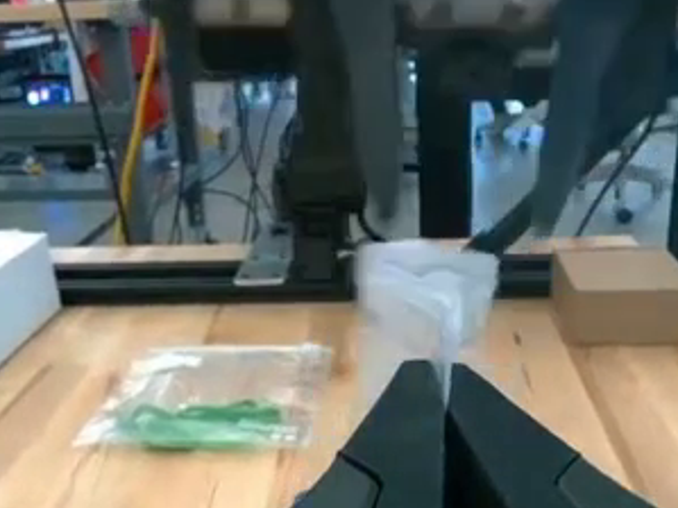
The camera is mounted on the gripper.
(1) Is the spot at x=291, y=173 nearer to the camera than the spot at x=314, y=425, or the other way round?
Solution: The closer one is the spot at x=314, y=425.
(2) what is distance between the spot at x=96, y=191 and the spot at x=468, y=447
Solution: Best guess: 311.0 centimeters.
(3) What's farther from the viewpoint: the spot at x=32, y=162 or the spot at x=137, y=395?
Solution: It's the spot at x=32, y=162.
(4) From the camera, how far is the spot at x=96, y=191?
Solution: Approximately 301.4 centimeters.
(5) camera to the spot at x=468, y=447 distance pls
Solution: Depth: 7.8 centimeters.
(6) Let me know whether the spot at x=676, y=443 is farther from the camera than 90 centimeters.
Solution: no
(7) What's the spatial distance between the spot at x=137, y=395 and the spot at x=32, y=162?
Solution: Looks like 337.5 centimeters.
